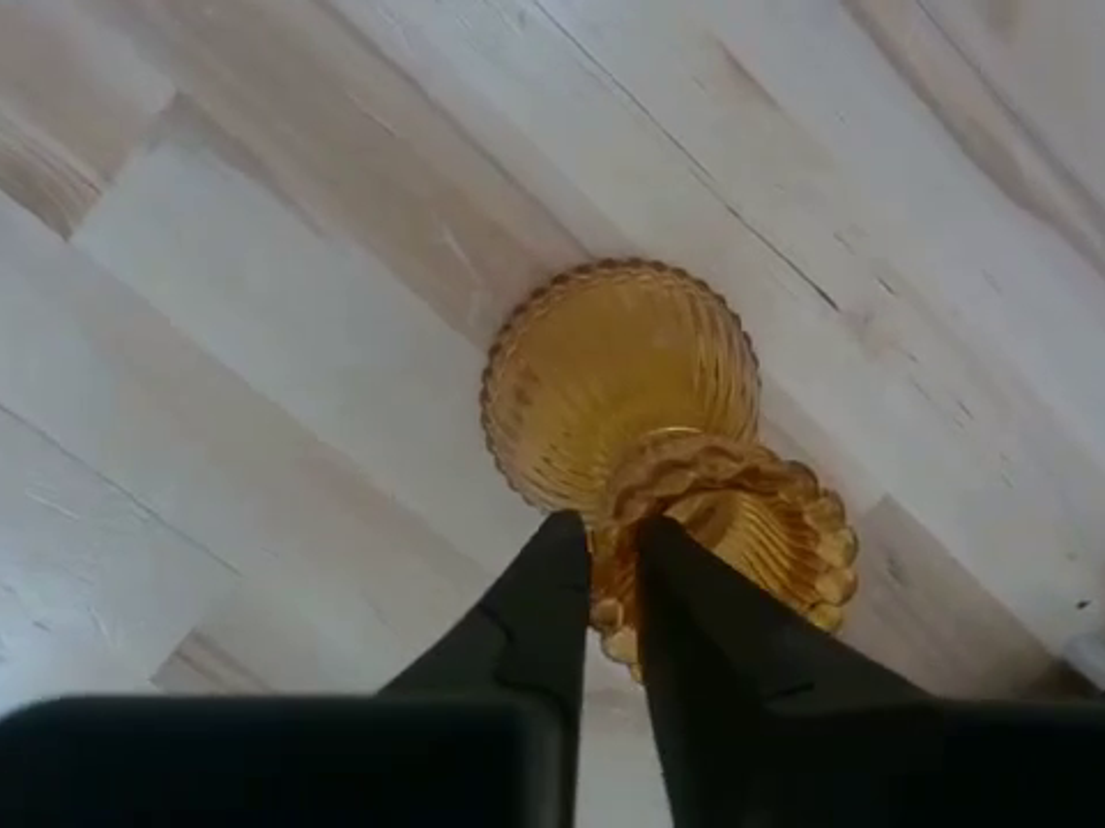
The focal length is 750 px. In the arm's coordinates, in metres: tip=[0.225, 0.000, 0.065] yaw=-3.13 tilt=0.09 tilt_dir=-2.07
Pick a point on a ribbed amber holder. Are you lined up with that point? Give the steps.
Ribbed amber holder: at (622, 366)
Going straight down, the gripper lands at: (576, 429)
Offset right in the image ≈ 0.010 m
Offset up in the image ≈ 0.014 m
Image right, in the arm's axes = (cos(yaw), sin(yaw)) = (cos(-3.13), sin(-3.13)) = (-1.000, -0.012)
Image up, in the arm's axes = (-sin(yaw), cos(yaw)) = (0.012, -1.000)
Move = offset right × image right + offset up × image up = 0.010 × (-1.000, -0.012) + 0.014 × (0.012, -1.000) = (-0.010, -0.014) m
New position = tip + move = (0.225, 0.000) + (-0.010, -0.014) = (0.215, -0.014) m
Length of the move = √((-0.010)² + (-0.014)²) = 0.017 m
Lined up (within 0.02 m)? 0.017 < 0.02, so yes
